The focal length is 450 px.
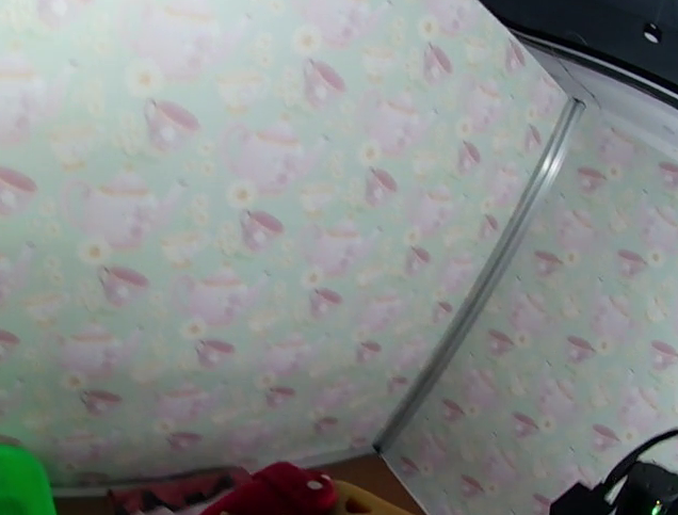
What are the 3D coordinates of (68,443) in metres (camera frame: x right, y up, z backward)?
(-0.413, -0.281, -0.548)

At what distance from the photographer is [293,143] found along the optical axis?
0.541 meters

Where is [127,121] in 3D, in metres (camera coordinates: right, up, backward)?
(-0.217, 0.143, -0.412)

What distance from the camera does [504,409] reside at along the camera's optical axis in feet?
2.913

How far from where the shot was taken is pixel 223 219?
53.8 centimetres

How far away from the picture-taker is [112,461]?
2.020 ft

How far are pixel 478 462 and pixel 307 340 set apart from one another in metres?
0.519

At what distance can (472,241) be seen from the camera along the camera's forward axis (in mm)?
867

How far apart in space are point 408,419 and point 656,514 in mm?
838

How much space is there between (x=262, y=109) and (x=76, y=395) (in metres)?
0.456

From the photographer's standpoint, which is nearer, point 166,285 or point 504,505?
point 166,285

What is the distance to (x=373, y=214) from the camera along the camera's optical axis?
68.0cm

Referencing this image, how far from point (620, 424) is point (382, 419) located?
22.42 inches

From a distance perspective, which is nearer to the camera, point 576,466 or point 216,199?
point 216,199

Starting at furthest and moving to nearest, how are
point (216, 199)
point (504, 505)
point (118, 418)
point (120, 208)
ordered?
point (504, 505)
point (118, 418)
point (216, 199)
point (120, 208)

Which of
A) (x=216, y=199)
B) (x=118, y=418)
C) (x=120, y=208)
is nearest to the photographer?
(x=120, y=208)

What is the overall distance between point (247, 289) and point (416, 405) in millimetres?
615

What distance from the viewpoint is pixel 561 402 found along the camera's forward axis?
0.802 meters

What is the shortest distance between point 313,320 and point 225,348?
0.153m

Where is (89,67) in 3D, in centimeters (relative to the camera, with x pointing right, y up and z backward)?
(-24.3, 18.9, -35.8)

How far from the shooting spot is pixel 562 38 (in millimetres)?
2859

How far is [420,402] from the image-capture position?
1.041 m

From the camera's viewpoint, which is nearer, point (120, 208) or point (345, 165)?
point (120, 208)
